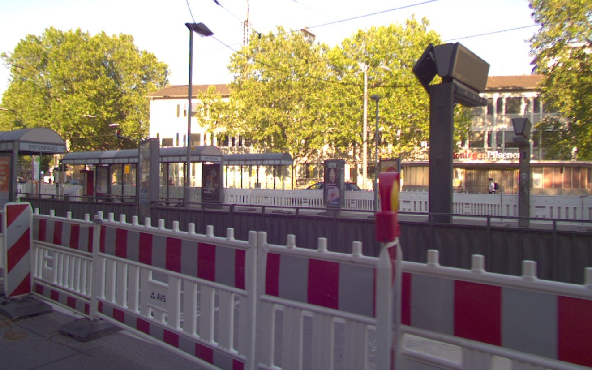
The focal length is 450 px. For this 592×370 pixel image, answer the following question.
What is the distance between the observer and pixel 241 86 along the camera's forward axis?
4884 centimetres

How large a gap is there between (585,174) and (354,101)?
17892mm

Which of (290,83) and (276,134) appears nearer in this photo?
(290,83)

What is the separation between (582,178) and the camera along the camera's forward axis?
3156cm

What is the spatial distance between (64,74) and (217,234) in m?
55.3

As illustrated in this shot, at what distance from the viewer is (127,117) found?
6929 centimetres

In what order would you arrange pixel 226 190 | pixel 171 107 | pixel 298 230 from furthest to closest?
pixel 171 107 > pixel 226 190 > pixel 298 230

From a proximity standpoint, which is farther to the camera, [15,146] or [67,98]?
[67,98]

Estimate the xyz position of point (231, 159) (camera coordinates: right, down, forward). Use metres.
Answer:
(-4.09, -1.58, 27.70)

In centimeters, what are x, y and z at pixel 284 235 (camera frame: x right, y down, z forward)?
(-20, 82, 749)

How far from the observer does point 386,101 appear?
40.1 meters

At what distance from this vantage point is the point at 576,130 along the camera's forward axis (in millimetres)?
43336

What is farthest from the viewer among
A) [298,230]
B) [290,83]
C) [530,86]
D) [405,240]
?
[530,86]

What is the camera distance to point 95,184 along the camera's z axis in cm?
2700

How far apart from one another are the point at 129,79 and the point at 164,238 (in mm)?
61122

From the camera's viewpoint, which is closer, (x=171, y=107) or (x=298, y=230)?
(x=298, y=230)

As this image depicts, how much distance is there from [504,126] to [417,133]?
924cm

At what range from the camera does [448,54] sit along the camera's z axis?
642 cm

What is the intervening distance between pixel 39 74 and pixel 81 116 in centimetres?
921

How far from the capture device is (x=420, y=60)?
6572mm

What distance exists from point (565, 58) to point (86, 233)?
94.4ft

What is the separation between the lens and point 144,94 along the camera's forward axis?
64145mm

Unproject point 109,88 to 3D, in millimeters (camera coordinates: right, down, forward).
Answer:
(-26850, -13366, 61538)
